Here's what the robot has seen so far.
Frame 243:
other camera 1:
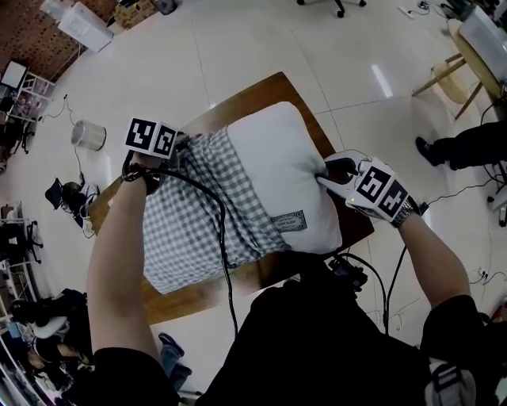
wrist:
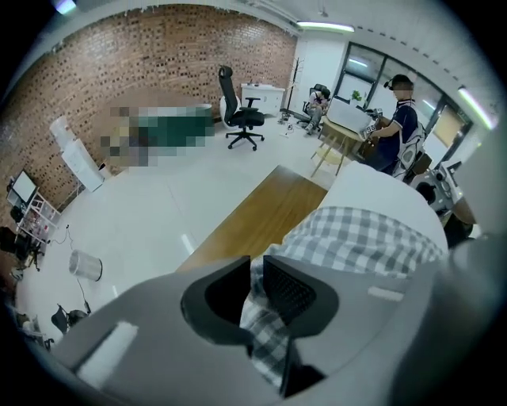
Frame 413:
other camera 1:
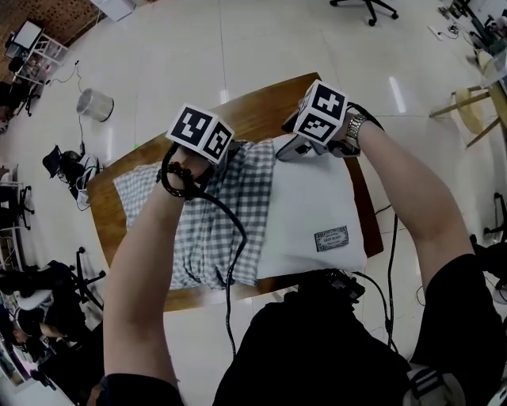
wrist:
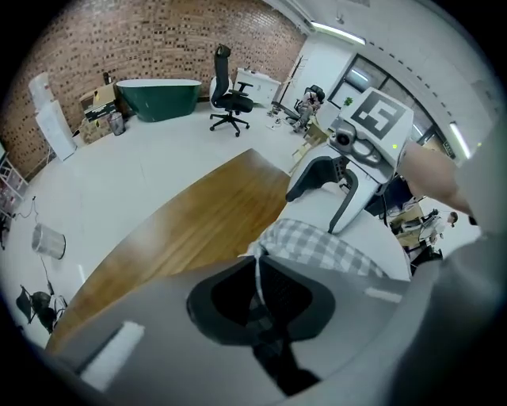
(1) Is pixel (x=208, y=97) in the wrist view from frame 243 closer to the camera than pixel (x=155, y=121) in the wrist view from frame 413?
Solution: No
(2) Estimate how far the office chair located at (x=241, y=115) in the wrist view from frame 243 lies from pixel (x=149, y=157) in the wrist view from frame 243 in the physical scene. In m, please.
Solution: Approx. 1.62 m
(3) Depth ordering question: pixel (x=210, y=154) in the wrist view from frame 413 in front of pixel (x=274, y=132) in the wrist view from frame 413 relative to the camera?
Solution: Yes
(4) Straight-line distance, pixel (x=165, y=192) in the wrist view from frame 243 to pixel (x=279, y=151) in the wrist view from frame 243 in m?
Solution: Approx. 1.75 m
